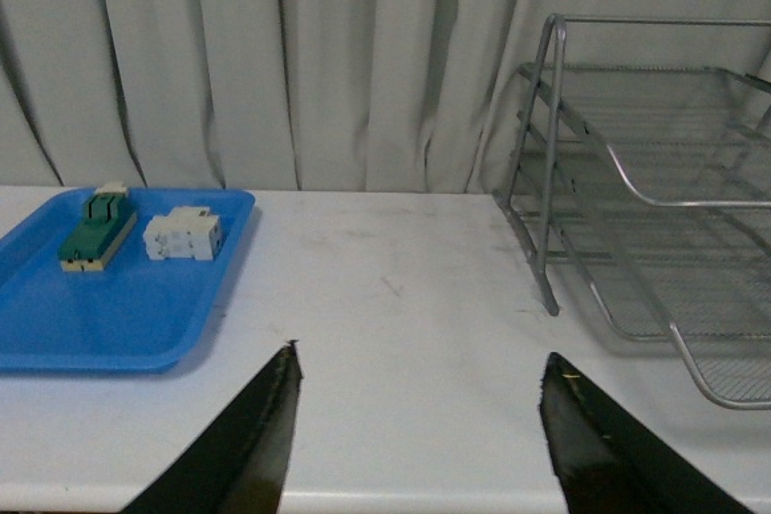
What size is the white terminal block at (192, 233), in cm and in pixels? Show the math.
Physical size ≈ 8.5 cm
Edge pixels: (143, 233), (222, 233)
Size in the image = 222 - 143 = 79 px
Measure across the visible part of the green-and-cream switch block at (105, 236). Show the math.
Physical size ≈ 5.6 cm
Edge pixels: (79, 220), (120, 246)
Size in the image = √((120 - 79)² + (246 - 220)²) = 49 px
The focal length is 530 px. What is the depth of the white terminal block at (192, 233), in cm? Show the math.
Depth = focal length · physical size / size in the image = 530 · 8.5 / 79 = 57.0 cm
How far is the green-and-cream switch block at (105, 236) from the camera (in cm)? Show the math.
Depth = focal length · physical size / size in the image = 530 · 5.6 / 49 = 60.6 cm
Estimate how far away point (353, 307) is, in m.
0.539
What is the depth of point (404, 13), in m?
0.602
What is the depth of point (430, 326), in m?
0.516
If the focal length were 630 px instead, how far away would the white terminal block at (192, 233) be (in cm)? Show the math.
Depth = focal length · physical size / size in the image = 630 · 8.5 / 79 = 67.8 cm
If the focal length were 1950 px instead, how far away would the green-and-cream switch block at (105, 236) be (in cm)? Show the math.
Depth = focal length · physical size / size in the image = 1950 · 5.6 / 49 = 222.9 cm
